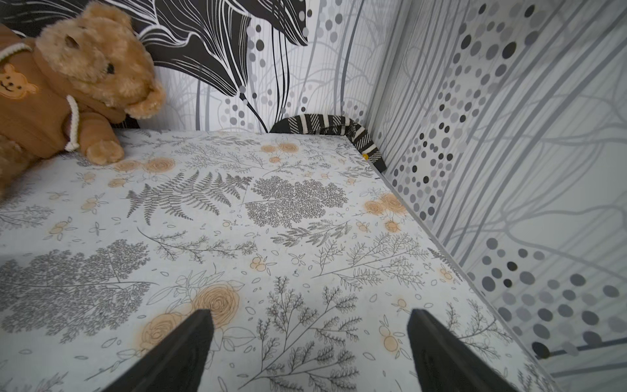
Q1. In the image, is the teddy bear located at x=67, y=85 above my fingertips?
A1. Yes.

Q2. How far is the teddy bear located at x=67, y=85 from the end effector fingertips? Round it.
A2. 0.41 meters.

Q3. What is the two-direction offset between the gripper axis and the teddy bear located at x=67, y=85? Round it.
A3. 0.32 meters to the left; 0.08 meters up.

